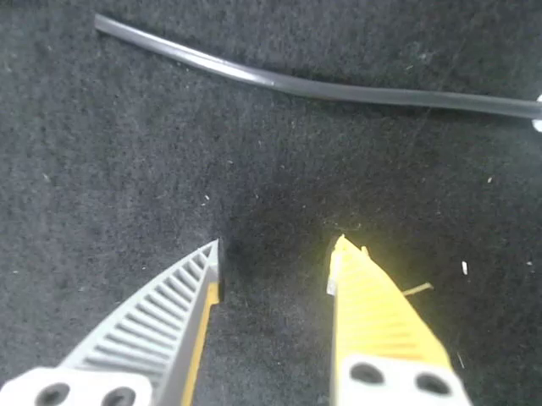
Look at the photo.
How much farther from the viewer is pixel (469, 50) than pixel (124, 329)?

approx. 26 millimetres

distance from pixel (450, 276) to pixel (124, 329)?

approx. 103 millimetres

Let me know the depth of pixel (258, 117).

approx. 117 millimetres

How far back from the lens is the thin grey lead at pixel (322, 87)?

approx. 116 millimetres

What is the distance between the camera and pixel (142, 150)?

approx. 119 millimetres

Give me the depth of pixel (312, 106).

approx. 117 millimetres

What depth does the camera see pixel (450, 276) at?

approx. 129 millimetres

